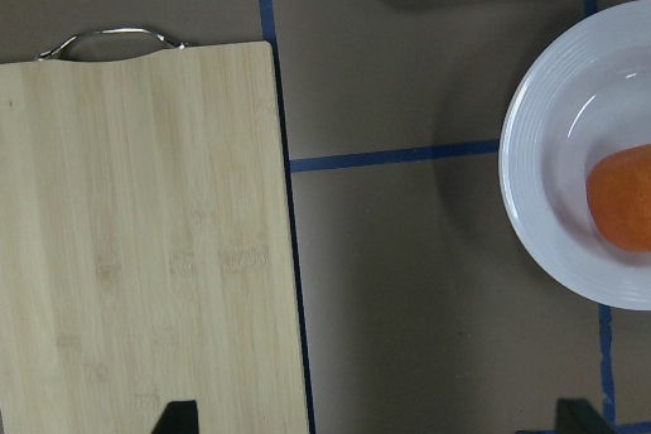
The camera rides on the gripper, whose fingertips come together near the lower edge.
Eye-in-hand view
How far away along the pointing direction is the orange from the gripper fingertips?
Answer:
23.3 cm
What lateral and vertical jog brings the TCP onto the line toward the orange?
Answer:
right 19.7 cm, up 3.9 cm
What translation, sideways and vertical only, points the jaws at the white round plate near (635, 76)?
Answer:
right 21.2 cm, up 12.1 cm
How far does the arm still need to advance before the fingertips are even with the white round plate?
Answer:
28.6 cm
